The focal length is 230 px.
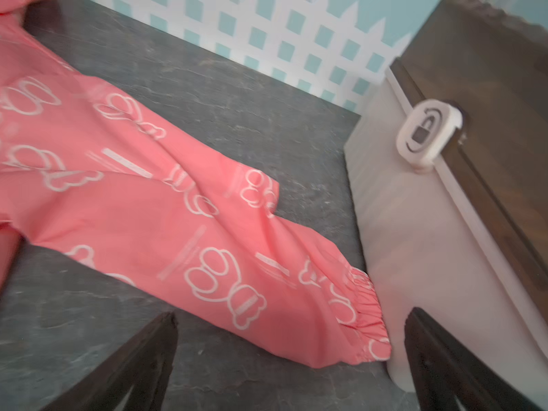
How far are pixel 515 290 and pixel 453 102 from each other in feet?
0.470

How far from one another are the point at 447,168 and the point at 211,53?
43.9 centimetres

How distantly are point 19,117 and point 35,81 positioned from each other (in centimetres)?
5.0

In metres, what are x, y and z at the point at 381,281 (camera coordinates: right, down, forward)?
(0.109, 0.071, 0.227)

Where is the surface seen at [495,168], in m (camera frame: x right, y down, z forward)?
(0.144, -0.023, 0.140)

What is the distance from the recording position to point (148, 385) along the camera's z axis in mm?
86

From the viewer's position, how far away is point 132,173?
223 millimetres

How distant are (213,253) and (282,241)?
0.065m

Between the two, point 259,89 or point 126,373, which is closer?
point 126,373

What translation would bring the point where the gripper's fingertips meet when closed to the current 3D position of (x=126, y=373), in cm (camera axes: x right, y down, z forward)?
(-5.0, -0.1, -2.3)

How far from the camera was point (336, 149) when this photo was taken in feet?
1.297

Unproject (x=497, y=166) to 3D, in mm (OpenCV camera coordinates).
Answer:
(145, -24, 139)

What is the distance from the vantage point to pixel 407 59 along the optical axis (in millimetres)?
264

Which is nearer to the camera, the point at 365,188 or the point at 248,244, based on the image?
the point at 248,244

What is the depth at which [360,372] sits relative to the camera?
19.3cm

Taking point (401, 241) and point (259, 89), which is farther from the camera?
point (259, 89)

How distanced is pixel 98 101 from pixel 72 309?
0.661 ft

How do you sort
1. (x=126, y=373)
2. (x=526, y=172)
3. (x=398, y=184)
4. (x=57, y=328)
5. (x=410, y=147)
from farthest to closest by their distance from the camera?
(x=398, y=184)
(x=410, y=147)
(x=57, y=328)
(x=526, y=172)
(x=126, y=373)

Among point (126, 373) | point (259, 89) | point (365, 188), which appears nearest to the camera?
point (126, 373)

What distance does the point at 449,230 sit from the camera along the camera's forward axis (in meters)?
0.160

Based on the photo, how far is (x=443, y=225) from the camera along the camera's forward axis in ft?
0.543

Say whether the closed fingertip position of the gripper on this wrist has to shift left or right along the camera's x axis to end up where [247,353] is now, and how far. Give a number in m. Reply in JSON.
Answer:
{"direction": "left", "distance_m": 0.026}

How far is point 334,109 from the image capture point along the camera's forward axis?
1.604 feet

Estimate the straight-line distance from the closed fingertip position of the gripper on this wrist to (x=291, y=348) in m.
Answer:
0.100

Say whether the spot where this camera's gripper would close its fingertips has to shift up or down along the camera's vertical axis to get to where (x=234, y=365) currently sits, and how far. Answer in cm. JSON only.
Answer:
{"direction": "down", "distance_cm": 5.7}

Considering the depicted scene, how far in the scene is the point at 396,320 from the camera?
19.8 cm

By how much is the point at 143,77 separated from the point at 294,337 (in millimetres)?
357
